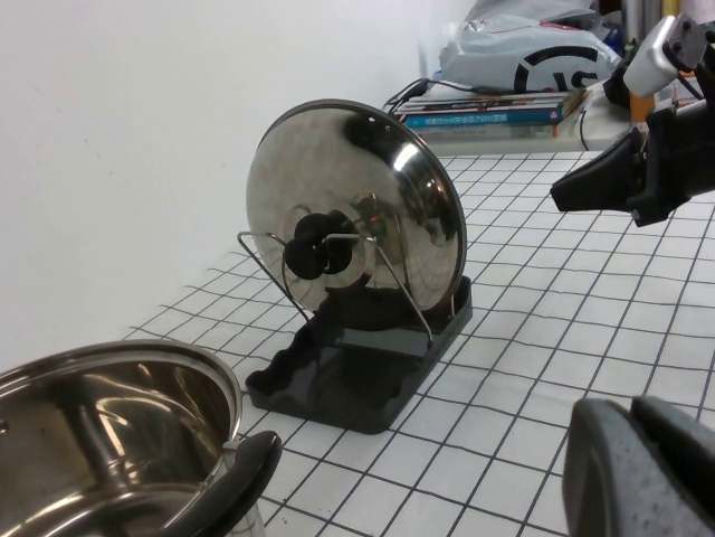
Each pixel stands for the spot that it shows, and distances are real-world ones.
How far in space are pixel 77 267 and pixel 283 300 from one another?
211 mm

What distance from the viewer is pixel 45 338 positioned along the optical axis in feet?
2.206

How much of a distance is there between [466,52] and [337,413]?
0.815 metres

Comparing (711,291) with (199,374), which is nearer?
(199,374)

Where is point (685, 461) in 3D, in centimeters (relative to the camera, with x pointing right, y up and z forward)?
(4.3, -2.3, 8.9)

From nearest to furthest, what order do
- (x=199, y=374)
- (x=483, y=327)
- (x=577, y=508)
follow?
(x=577, y=508) < (x=199, y=374) < (x=483, y=327)

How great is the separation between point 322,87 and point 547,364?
0.586m

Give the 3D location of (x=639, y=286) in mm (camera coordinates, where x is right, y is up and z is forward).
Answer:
(277, -3, 663)

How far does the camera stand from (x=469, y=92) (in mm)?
1179

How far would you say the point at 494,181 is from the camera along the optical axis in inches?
38.54

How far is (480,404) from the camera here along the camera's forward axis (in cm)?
53.5

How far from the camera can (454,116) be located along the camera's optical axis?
3.627 ft

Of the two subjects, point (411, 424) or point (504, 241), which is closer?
point (411, 424)

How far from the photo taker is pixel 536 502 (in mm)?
440

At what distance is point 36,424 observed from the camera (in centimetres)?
45.4

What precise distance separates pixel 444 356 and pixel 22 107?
434 mm

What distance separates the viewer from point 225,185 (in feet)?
2.816

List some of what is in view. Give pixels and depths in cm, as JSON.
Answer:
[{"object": "pot lid", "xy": [346, 207], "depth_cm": 52.6}, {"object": "bag", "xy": [523, 64], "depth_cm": 109.4}, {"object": "black knob", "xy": [317, 247], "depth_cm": 53.1}, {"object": "rack", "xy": [368, 370], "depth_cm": 58.0}]
